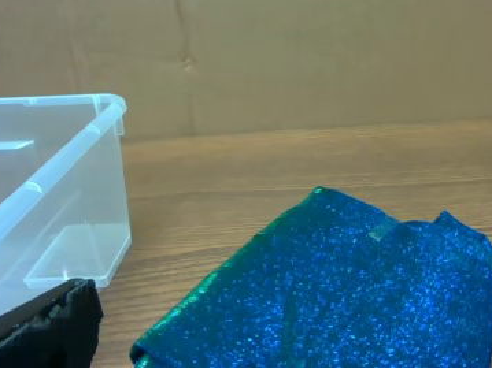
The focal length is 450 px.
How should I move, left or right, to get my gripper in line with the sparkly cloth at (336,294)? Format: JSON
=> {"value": "right"}
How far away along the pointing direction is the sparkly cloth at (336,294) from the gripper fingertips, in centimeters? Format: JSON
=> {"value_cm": 15.9}
